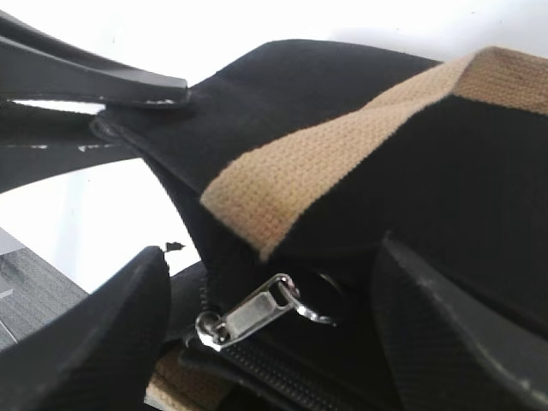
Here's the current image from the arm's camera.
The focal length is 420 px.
> Seen from the camera, which is farther off, pixel (379, 265) or pixel (127, 30)? Answer in JSON.
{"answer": "pixel (127, 30)"}
> Now determine: pixel (402, 30) or pixel (143, 233), which is farther from the camera? Answer in JSON.
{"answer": "pixel (143, 233)"}
> Depth estimate for pixel (209, 370), please. (Unit: centimeters) Answer in JSON.
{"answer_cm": 12.4}
> what depth is pixel (348, 307) at
(Unit: centimeters) Answer in JSON.
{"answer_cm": 12.0}
> Distance, pixel (127, 30) to pixel (143, 233)? (Unit: centimeters) Answer in JSON.
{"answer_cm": 18.1}
> Checking: how far is pixel (209, 370) from pixel (379, 265)? (Unit: centimeters) Answer in JSON.
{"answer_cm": 5.9}
